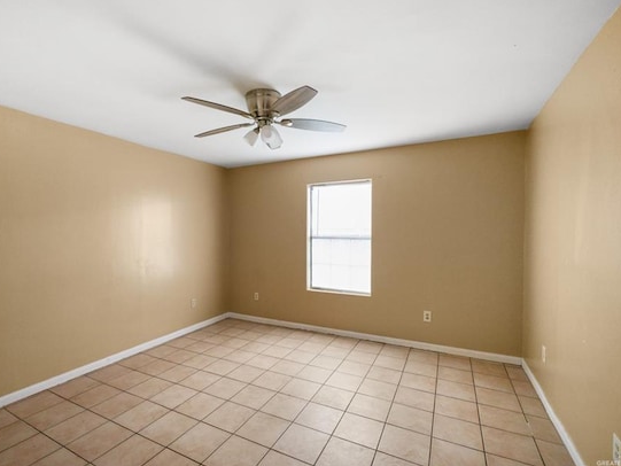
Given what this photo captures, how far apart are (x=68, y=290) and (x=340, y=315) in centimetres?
312

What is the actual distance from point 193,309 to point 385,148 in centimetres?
347

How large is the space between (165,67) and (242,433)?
8.31 ft

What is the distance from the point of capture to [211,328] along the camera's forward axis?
4253 millimetres

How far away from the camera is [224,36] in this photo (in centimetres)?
153

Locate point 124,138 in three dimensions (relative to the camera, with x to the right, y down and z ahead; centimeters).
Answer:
(-212, -107, 318)

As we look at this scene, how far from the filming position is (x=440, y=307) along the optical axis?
3.48 meters

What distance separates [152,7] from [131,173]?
244 centimetres

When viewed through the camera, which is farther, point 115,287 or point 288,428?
point 115,287

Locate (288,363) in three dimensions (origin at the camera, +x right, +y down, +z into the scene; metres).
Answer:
(-0.25, 1.43, 3.16)

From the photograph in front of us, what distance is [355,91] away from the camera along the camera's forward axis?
2.20 metres

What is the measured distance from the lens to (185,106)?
2.39 m

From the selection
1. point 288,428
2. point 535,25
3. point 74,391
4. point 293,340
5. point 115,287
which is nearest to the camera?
point 535,25

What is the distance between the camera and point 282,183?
14.4ft

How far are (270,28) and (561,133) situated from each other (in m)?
2.10

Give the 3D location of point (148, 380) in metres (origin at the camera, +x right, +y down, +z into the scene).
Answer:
(-1.58, 1.44, 2.73)

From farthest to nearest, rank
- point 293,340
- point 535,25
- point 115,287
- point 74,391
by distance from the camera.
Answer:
point 293,340
point 115,287
point 74,391
point 535,25

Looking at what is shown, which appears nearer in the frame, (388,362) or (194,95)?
(194,95)

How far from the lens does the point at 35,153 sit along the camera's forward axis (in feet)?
8.12

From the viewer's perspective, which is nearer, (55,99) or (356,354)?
(55,99)

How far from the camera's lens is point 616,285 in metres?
1.44

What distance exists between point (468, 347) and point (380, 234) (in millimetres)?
1601

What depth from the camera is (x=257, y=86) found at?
2.07 m
